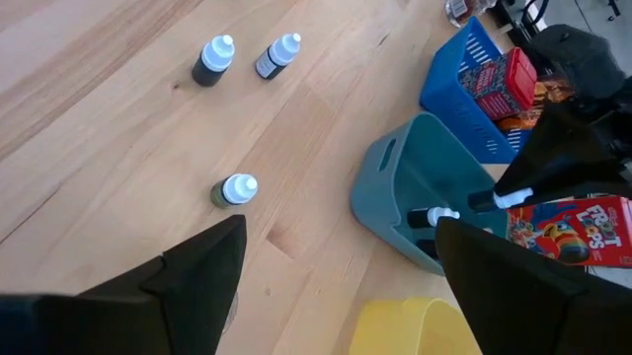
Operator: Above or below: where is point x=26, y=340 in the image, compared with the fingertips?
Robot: below
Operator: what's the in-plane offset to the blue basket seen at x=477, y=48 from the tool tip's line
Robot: right by 7.3 in / up by 2.5 in
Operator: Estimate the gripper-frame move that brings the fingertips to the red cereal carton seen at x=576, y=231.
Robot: right by 11.2 in / down by 5.1 in / forward by 8.6 in
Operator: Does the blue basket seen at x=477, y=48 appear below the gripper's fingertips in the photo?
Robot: no
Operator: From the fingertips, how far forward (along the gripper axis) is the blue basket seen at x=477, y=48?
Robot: 12.5 in
